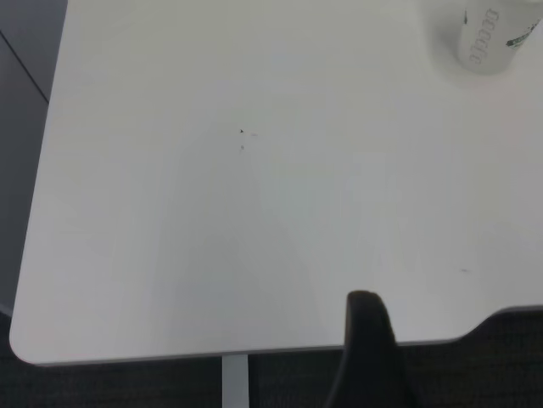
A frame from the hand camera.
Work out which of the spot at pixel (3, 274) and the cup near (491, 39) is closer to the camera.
The cup near (491, 39)
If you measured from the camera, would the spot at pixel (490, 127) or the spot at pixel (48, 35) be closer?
The spot at pixel (490, 127)
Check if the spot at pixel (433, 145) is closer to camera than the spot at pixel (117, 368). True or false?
True
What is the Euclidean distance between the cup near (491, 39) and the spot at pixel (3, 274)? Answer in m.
~1.010 m
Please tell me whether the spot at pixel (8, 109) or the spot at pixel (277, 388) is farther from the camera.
The spot at pixel (277, 388)
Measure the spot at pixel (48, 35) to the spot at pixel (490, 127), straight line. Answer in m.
~0.995 m
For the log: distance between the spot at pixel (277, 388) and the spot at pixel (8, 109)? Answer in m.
~0.935 m
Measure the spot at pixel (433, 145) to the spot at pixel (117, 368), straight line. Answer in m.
~1.205 m
